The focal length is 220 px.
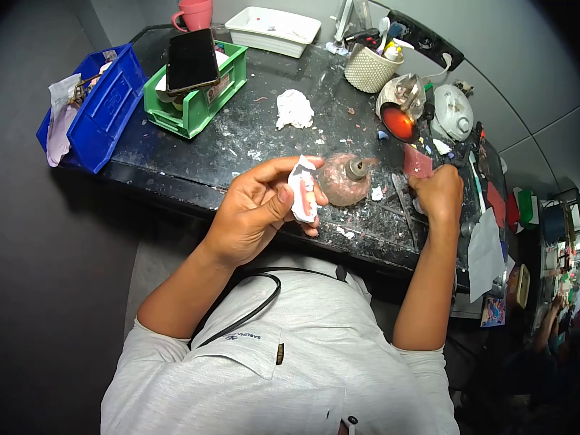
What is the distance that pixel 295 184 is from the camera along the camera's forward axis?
0.708 ft

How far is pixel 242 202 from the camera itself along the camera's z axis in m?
0.229

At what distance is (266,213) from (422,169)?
0.349m

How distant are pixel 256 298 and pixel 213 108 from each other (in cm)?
31.7

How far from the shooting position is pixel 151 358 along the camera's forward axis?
0.190 metres

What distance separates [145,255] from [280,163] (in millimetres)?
1018

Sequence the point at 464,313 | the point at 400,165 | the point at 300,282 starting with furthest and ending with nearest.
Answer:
the point at 464,313 > the point at 400,165 > the point at 300,282

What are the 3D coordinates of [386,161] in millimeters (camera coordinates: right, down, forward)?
(178, -103, 375)

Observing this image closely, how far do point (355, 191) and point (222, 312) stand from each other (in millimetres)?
274

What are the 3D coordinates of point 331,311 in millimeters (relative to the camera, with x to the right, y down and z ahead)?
(60, 132, 294)

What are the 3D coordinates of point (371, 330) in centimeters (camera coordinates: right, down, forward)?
(12.9, 17.1, 29.5)

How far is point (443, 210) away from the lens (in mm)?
257

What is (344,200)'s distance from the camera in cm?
30.5

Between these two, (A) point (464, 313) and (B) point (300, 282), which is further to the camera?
(A) point (464, 313)

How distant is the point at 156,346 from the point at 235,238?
0.202 meters

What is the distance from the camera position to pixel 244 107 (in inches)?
13.78

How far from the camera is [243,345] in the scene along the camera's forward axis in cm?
20.0

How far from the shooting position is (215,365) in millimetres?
181

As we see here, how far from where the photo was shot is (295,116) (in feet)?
1.141

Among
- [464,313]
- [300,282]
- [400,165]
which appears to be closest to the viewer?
[300,282]

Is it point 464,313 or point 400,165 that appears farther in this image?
point 464,313

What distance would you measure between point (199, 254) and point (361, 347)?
0.818ft
